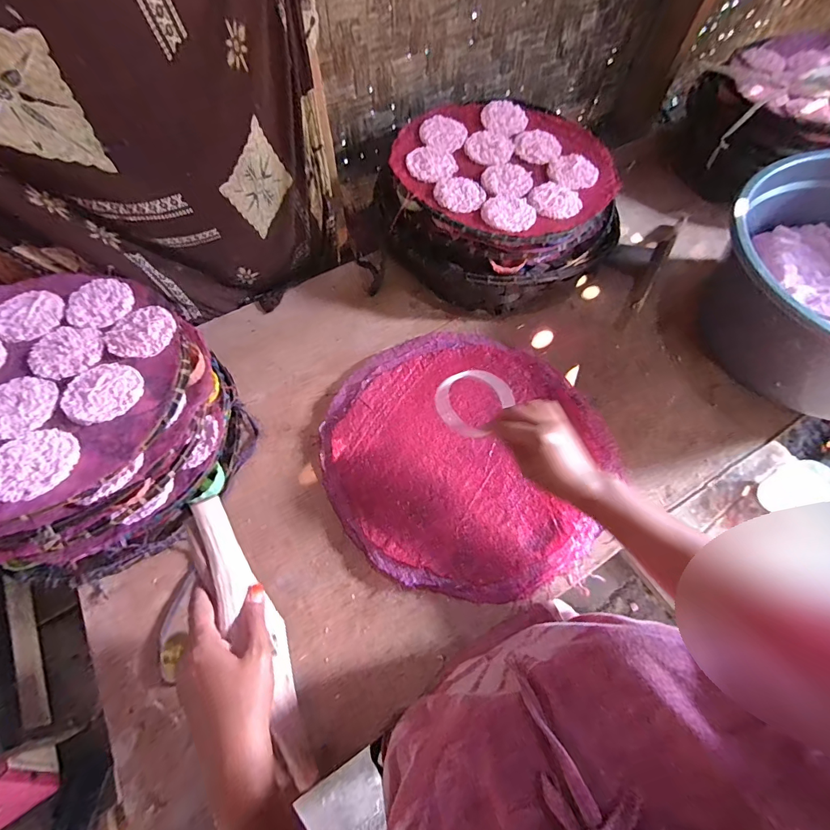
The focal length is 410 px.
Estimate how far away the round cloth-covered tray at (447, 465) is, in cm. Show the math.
Endpoints: (320, 467), (622, 469)
Real size ≈ 43.1 cm
Apparent size = sqrt((622 - 320)^2 + (469 - 467)^2) = 302 px
Depth = focal length * real size / apparent size = 410 * 43.1 / 302 = 58.5 cm
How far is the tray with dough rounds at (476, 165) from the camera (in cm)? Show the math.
Endpoints: (397, 136), (612, 200)
Real size ≈ 37.6 cm
Apparent size = sqrt((612 - 397)^2 + (200 - 136)^2) = 224 px
Depth = focal length * real size / apparent size = 410 * 37.6 / 224 = 68.8 cm
